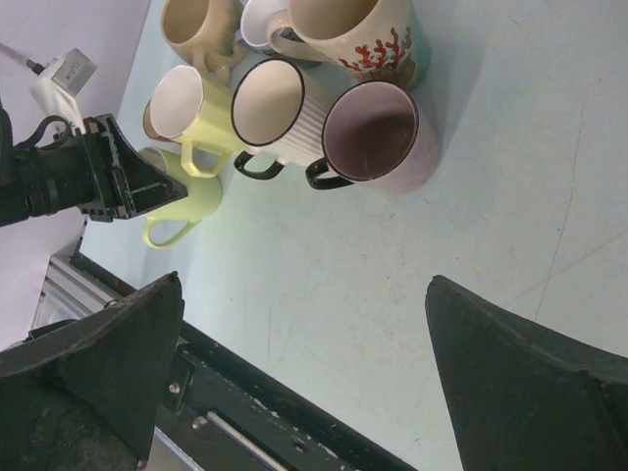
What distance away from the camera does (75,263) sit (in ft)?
2.398

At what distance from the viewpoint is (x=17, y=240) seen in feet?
2.322

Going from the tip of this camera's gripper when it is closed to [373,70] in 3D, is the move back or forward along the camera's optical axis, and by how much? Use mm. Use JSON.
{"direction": "forward", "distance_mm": 230}

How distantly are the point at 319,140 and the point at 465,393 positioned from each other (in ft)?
1.140

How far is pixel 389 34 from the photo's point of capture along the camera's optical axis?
342 mm

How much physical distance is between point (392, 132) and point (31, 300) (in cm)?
71.7

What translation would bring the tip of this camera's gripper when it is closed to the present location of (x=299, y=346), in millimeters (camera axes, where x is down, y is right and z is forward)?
(108, -12, 326)

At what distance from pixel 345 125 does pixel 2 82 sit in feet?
1.840

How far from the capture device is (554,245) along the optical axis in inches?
14.05

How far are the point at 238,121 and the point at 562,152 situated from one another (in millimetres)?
300

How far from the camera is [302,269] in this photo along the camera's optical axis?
0.483m

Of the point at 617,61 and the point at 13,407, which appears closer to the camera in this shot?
the point at 13,407

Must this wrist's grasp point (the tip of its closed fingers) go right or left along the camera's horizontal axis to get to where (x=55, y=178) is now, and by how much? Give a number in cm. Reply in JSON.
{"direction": "left", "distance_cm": 22.5}

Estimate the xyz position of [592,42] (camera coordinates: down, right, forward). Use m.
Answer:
(-0.163, 0.235, 0.358)

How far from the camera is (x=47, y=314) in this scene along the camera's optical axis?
74.8 cm

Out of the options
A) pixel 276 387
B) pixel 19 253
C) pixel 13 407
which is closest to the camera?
pixel 13 407

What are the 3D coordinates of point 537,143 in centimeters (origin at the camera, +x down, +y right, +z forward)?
(-8.0, 19.6, 37.2)

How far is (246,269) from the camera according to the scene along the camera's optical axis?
1.724 feet

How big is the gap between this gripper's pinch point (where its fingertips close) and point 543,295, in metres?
0.289

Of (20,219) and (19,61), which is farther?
(19,61)

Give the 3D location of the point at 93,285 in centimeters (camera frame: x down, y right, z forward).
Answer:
(8.1, -36.0, 68.1)

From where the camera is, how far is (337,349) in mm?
451

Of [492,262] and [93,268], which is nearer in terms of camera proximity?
[492,262]

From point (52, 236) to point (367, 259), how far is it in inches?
24.20

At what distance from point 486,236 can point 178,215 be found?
0.355 metres

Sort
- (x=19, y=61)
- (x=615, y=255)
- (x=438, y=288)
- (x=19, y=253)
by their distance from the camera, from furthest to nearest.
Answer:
(x=19, y=253) > (x=19, y=61) > (x=615, y=255) > (x=438, y=288)

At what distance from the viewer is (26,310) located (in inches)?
29.80
